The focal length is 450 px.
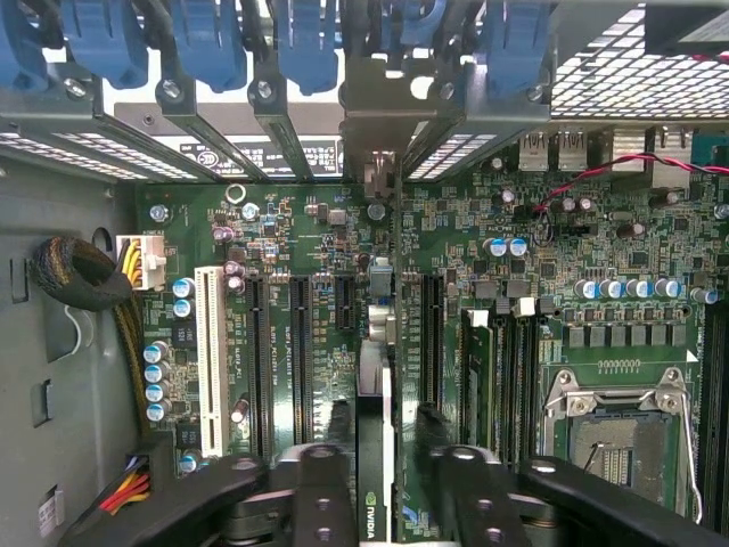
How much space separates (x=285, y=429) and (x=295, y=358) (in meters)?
0.04

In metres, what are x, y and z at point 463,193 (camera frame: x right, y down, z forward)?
(0.047, -0.040, 0.211)

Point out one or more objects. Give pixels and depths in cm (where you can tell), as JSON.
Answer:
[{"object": "motherboard", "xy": [284, 227], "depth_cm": 20.9}, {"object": "gpu", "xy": [374, 491]}]

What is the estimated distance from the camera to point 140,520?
79 mm

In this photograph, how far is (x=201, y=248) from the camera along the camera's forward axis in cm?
20.8

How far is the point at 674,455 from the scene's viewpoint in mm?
225

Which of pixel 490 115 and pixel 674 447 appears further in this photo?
pixel 674 447

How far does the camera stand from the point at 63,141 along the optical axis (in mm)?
119

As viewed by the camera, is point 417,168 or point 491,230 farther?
point 491,230

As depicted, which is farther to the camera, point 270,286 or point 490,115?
point 270,286

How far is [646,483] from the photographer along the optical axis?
8.88 inches

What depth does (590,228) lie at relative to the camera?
0.698 ft

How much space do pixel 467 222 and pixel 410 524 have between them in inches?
5.86

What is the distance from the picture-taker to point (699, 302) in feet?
0.72

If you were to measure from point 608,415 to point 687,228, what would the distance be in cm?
10.0

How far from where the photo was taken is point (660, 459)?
22.5 cm

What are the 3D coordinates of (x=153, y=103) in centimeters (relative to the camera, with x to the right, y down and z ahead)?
(-4.8, -4.0, 10.2)

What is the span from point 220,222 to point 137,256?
0.132 feet
